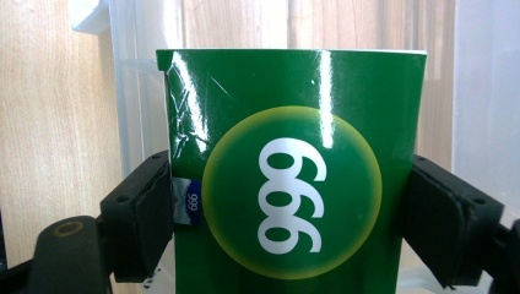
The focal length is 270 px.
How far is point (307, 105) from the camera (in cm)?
7.4
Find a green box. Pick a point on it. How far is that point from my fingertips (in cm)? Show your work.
Where the fingertips would meet: at (280, 167), depth ≈ 11.2 cm
Green box: at (294, 178), depth ≈ 7.7 cm
Ahead = object depth − fingertip depth = 7.7 − 11.2 = -3.5 cm
Right of the fingertips ≈ 0.1 cm
Down from the fingertips ≈ 0.1 cm
Straight-line distance = √(ahead² + right² + down²) = √((-3.5)² + 0.1² + 0.1²) = 3.5 cm
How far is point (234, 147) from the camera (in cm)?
7.7
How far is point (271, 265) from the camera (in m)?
0.083
